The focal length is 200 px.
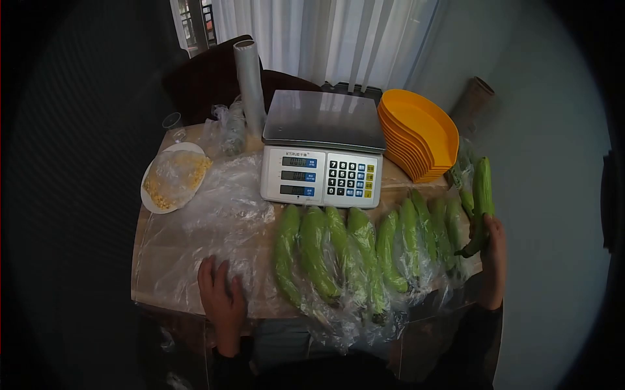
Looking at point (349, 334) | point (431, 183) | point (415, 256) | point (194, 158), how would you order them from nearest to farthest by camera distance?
point (349, 334)
point (415, 256)
point (194, 158)
point (431, 183)

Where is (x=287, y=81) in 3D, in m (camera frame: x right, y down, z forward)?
(-0.197, -0.987, 1.419)

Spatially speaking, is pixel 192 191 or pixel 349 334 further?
pixel 192 191

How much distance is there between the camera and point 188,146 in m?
0.520

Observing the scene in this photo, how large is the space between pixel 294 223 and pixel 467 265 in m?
0.471

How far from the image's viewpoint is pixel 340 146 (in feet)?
1.421

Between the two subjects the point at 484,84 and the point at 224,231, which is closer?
the point at 224,231

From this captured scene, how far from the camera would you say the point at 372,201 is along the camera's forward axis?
460 millimetres

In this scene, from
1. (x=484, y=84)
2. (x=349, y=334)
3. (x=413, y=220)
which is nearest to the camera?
(x=349, y=334)

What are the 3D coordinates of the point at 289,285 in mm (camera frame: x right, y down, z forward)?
(-43, 163, 363)

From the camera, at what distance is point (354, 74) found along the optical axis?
167.2 cm

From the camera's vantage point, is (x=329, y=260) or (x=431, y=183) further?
(x=431, y=183)

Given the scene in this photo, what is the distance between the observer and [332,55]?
1.511 metres

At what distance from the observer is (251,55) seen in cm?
33.6

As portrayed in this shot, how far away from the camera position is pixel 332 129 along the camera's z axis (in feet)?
6.259

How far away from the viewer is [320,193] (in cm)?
45.3

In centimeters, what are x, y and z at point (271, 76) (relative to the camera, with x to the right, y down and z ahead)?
(-33.3, -104.2, 140.4)

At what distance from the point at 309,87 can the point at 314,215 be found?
1401 millimetres

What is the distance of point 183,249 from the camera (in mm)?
410

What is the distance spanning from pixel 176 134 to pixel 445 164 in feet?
2.776

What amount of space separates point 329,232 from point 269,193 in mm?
161

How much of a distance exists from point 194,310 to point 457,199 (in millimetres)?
745

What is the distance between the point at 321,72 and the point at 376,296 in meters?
1.946
